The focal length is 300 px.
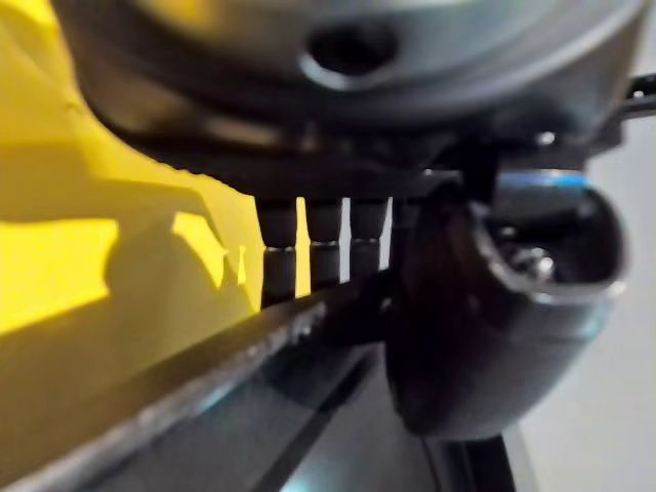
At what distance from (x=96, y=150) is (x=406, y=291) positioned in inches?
4.62

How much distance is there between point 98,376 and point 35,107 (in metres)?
0.086

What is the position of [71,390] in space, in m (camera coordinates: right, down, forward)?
(-0.083, 0.039, 0.093)

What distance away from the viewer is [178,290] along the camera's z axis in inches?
5.45

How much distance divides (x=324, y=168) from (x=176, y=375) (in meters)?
0.052

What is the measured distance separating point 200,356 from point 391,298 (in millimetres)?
51

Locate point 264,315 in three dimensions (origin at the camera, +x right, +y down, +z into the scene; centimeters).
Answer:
(-2.1, 1.5, 8.5)

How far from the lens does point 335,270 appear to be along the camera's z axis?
140 mm

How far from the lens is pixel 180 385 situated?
2.23 inches

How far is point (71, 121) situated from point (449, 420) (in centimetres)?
14.3

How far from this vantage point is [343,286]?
0.298 ft

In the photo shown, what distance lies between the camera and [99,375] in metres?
0.102

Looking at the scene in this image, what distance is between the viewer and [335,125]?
0.052 meters

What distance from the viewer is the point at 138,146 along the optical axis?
5.8cm

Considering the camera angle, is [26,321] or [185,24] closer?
[185,24]

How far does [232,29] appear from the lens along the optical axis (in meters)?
0.039

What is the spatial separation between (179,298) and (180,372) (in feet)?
0.284

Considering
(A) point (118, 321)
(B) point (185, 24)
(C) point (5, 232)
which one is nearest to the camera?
(B) point (185, 24)

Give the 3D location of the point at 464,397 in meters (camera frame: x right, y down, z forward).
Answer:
(0.025, 0.027, 0.061)

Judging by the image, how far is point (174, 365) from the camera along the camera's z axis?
0.067 metres

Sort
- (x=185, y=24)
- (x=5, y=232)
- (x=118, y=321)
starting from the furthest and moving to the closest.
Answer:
1. (x=118, y=321)
2. (x=5, y=232)
3. (x=185, y=24)

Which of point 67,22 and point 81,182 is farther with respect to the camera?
point 81,182
